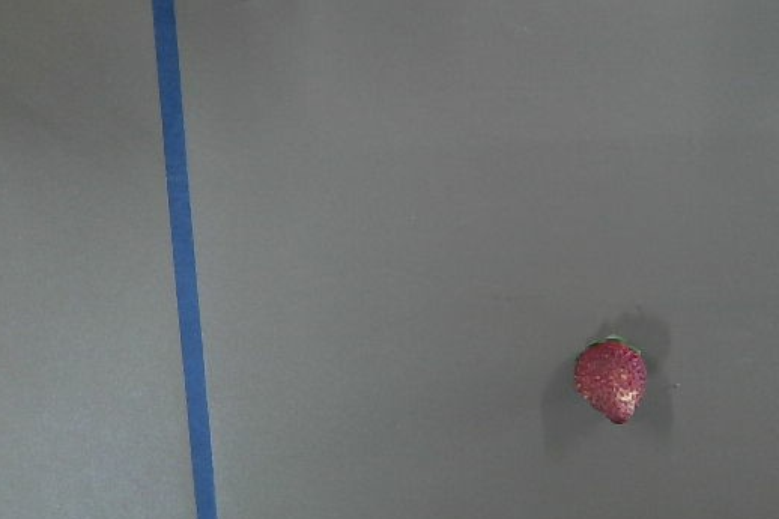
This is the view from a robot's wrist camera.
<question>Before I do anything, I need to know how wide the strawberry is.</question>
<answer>About 0.030 metres, judging by the image.</answer>
